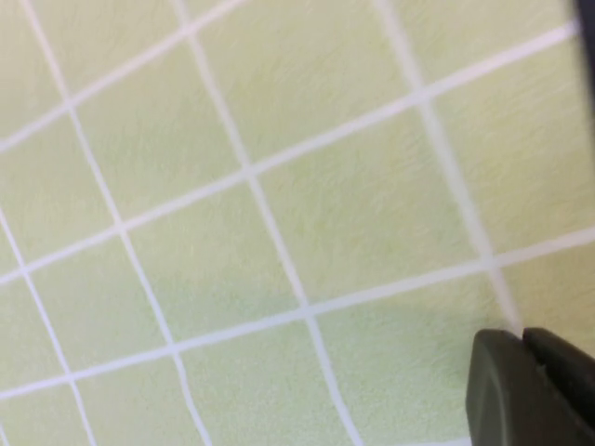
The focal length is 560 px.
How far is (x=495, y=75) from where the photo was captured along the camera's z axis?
0.134 meters

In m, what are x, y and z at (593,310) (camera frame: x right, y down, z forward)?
(0.070, 0.019, 0.132)

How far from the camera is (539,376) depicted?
3.53 inches

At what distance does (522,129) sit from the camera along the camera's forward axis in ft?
0.436

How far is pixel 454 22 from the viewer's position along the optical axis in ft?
0.446

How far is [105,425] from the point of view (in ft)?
0.676

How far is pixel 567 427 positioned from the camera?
7.5 centimetres

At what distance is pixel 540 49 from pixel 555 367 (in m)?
0.074

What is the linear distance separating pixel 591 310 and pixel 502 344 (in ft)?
0.144

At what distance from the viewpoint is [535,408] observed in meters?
0.080

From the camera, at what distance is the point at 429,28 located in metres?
0.138

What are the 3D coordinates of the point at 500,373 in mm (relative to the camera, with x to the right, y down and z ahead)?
(33, 23, 91)

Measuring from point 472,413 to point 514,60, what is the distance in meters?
0.080

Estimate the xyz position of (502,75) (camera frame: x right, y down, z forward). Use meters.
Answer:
(0.049, -0.036, 0.133)

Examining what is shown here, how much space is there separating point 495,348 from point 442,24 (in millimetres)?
80

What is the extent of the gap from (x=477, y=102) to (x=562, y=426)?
83 mm

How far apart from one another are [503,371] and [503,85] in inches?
2.85

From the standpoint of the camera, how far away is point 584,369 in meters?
0.092
